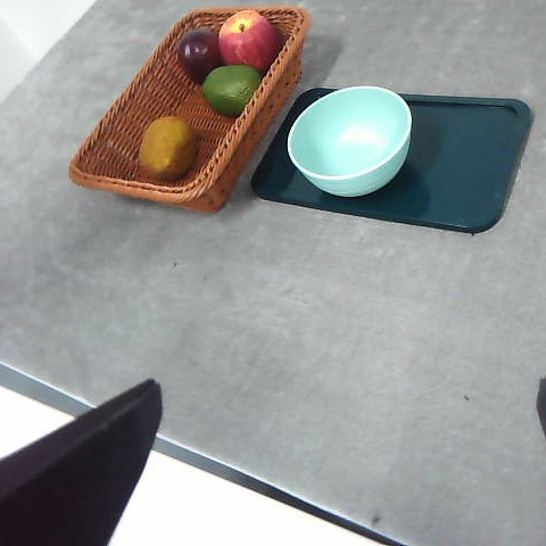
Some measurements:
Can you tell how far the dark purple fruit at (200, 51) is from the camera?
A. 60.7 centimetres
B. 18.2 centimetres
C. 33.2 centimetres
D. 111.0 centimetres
A
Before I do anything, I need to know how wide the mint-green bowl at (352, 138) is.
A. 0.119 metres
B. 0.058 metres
A
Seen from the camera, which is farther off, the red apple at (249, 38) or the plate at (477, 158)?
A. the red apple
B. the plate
A
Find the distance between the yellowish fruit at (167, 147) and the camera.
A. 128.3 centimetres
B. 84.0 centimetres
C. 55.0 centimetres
C
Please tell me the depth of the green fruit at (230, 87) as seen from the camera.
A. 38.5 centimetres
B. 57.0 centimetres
B
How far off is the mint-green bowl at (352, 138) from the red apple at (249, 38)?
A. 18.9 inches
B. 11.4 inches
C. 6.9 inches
C
